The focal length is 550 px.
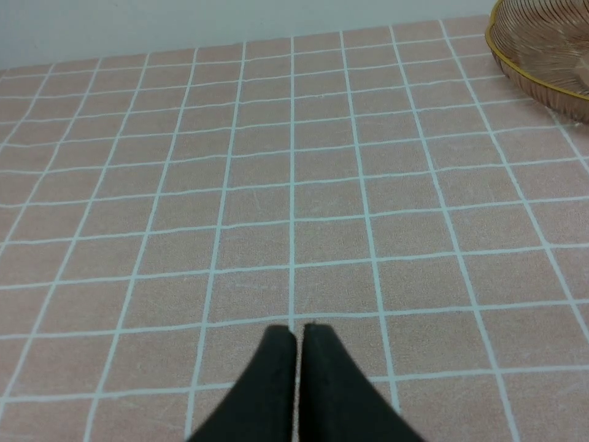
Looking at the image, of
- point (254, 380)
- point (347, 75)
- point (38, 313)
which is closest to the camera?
point (254, 380)

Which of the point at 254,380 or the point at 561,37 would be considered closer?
the point at 254,380

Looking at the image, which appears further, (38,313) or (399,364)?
(38,313)

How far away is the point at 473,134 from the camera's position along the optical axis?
38.5 centimetres

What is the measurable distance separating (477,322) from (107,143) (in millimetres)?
294

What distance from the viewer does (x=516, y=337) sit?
25.9 cm

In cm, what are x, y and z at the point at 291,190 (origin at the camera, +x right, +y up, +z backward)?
(-0.2, 1.9, -35.4)

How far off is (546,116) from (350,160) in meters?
0.143

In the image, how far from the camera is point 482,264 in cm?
29.5

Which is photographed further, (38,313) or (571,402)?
(38,313)

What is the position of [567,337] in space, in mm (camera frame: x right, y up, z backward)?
(126, -54, -257)

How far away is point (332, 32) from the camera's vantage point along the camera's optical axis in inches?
20.61

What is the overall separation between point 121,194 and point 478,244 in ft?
0.746

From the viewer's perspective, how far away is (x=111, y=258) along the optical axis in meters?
0.324

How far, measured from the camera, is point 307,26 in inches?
20.72

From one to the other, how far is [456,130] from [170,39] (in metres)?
0.288

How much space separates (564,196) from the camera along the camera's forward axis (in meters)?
0.332

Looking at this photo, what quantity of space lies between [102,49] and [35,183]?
0.195m

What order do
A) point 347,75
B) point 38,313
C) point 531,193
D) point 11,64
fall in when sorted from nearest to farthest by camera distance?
1. point 38,313
2. point 531,193
3. point 347,75
4. point 11,64

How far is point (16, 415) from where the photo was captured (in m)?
0.253

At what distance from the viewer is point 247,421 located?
0.077 m

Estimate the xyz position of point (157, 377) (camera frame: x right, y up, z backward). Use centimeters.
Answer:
(-6.5, -7.4, -26.2)

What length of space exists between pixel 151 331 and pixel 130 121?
213 millimetres
